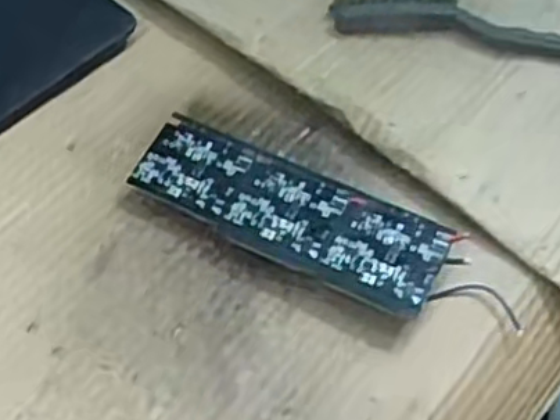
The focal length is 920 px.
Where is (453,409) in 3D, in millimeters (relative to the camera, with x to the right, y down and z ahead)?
(78, 90, 411)

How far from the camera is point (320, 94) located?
47.4 cm

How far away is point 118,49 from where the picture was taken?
491 millimetres

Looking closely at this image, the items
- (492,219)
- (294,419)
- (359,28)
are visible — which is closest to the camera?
(294,419)

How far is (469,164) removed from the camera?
0.459 metres

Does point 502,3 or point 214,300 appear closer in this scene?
point 214,300

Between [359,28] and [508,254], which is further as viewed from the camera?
[359,28]

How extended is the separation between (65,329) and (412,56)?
0.225 metres

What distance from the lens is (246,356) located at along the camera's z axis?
0.416 meters

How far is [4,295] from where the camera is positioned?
0.431 m

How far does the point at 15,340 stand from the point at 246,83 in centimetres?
17.8

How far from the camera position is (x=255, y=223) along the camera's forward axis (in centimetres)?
43.5

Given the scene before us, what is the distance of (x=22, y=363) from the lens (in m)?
0.414

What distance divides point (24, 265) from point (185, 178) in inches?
3.40

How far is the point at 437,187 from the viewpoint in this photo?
1.488 ft

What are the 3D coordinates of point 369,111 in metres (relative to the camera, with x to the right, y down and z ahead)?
(0.046, -0.050, 0.466)

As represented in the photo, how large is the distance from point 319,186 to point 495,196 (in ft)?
0.293

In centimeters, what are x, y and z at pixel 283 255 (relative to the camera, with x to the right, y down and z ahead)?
(0.2, 2.1, 42.6)

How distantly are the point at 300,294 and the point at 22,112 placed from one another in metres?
0.174

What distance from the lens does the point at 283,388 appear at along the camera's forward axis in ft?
1.340

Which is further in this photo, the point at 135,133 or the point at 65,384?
the point at 135,133

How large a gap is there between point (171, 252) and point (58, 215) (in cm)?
6.0

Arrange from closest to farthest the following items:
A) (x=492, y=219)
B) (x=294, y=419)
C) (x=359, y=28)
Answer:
(x=294, y=419), (x=492, y=219), (x=359, y=28)
